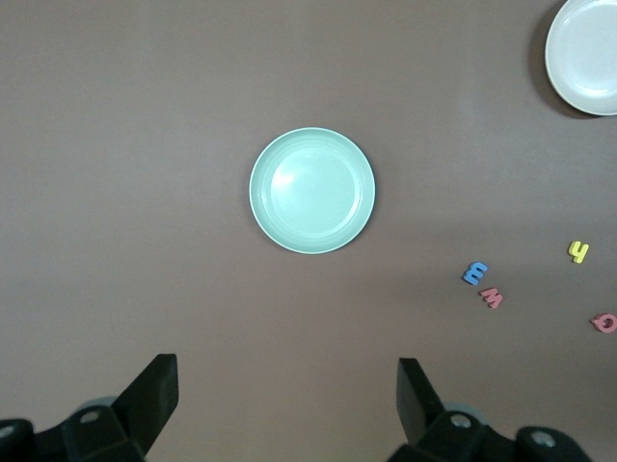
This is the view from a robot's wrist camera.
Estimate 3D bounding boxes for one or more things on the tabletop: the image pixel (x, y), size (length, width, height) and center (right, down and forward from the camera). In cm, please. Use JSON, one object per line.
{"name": "mint green plate", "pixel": [312, 190], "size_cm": [19.6, 19.5, 2.1], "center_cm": [0.6, -6.5, 60.9]}

